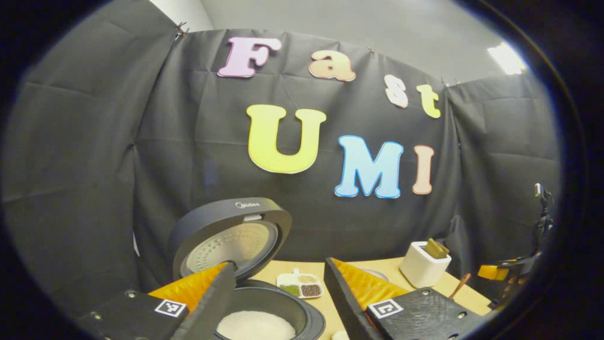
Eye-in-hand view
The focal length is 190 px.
<question>So how far away from us is the spot at pixel (141, 235) in this picture? Reply in plain English.</question>
<answer>From the lens, the spot at pixel (141, 235) is about 68.2 centimetres away.</answer>
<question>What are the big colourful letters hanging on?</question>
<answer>The letters are hanging on a black cloth backdrop.</answer>
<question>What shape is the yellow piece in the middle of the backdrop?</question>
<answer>It is shaped like a capital letter U.</answer>
<question>how far past the spot at pixel (422, 267) is the spot at pixel (172, 81), depth-wise
Reply in plain English.</question>
<answer>Subtracting the depth of the spot at pixel (422, 267) from that of the spot at pixel (172, 81) gives 12.6 centimetres.</answer>
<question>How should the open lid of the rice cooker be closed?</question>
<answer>Push the lid down gently until it latches, keeping the gripper fingers clear of the hinge and rim.</answer>
<question>Taking 150 centimetres as the threshold, is the spot at pixel (438, 176) beyond it from the camera? Yes or no?</question>
<answer>No.</answer>
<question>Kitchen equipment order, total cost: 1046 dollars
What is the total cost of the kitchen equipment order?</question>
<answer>The total cost is 1046 dollars.</answer>
<question>Camera-wise, the spot at pixel (208, 60) or the rice cooker near (261, 322), which is closer? Reply in plain English.</question>
<answer>Between the spot at pixel (208, 60) and the rice cooker near (261, 322), the lens is nearest to the rice cooker near (261, 322).</answer>
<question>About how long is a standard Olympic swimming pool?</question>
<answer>A standard Olympic swimming pool is 50 metres long.</answer>
